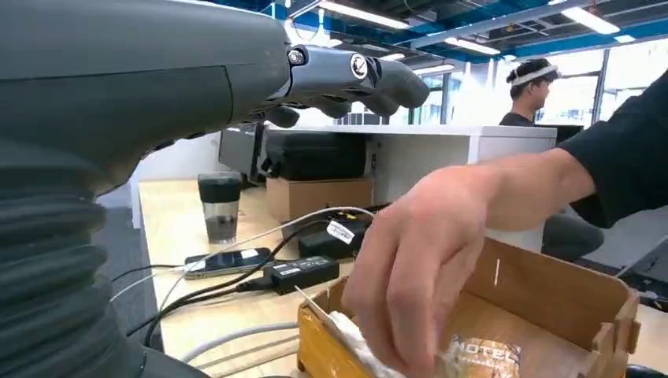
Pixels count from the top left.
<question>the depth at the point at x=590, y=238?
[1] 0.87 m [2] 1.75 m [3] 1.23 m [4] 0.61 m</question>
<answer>[2] 1.75 m</answer>
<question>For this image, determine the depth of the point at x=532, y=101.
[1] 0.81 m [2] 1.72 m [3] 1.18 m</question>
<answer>[2] 1.72 m</answer>
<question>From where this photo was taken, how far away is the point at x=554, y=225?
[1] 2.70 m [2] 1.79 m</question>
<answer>[2] 1.79 m</answer>
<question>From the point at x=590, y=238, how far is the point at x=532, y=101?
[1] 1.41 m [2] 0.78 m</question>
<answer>[2] 0.78 m</answer>
